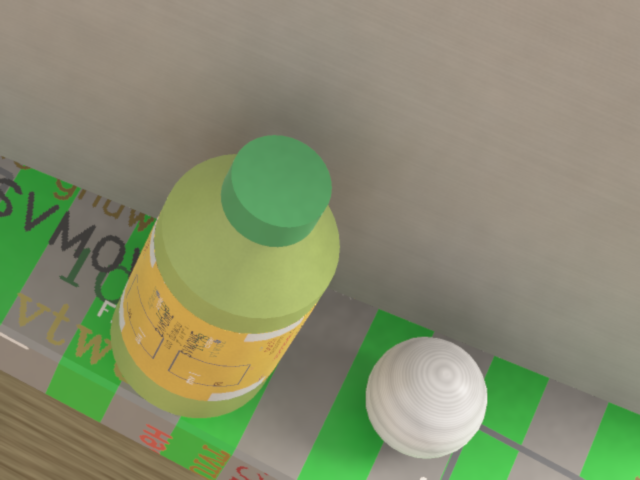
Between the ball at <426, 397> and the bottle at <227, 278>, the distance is 4 in.
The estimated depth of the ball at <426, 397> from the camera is 28 in.
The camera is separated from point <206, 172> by 26 in.
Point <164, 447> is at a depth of 29 in.
